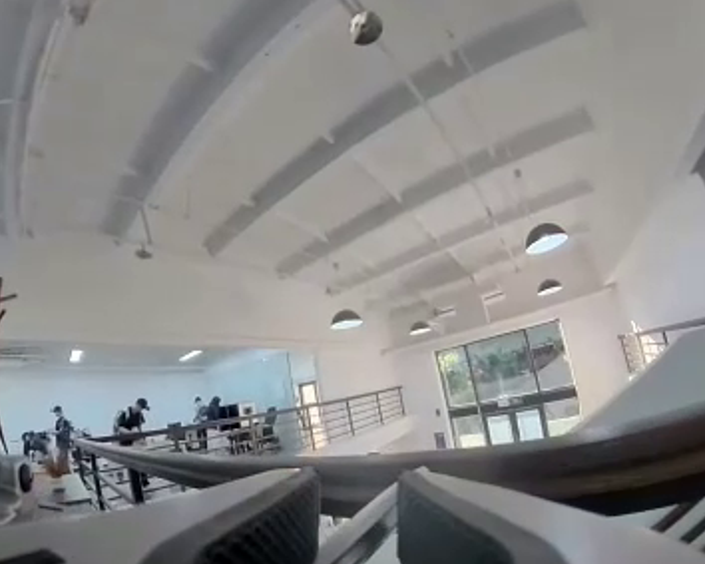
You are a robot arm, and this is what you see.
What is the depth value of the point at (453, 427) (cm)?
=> 546 cm.
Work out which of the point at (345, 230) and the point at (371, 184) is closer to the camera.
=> The point at (371, 184).
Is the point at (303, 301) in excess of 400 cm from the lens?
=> Yep.
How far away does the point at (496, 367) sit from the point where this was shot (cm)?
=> 534 cm.
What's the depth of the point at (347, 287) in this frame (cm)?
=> 611 cm.
